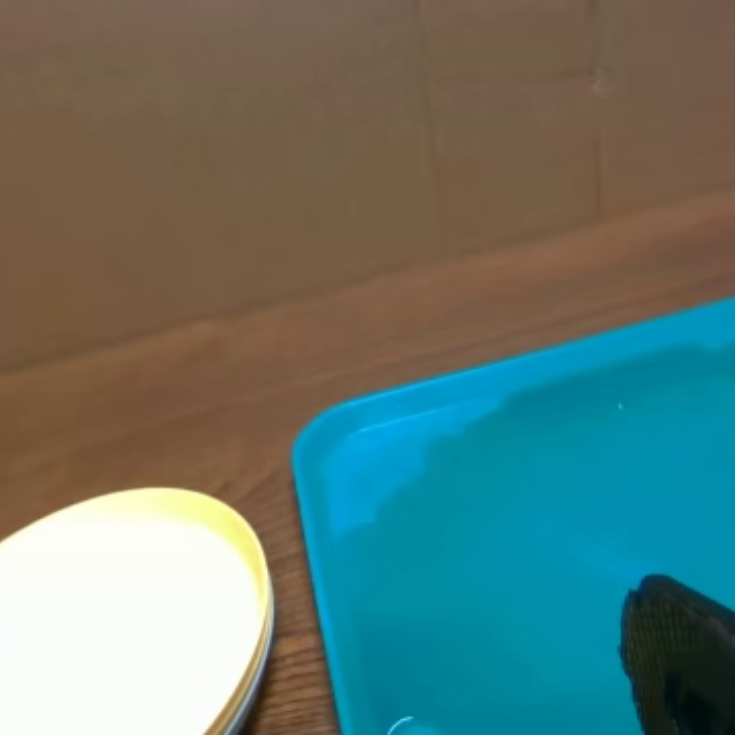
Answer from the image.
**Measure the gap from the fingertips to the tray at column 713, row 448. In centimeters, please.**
Estimated at 30.8 cm.

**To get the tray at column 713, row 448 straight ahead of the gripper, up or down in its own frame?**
You'd move down.

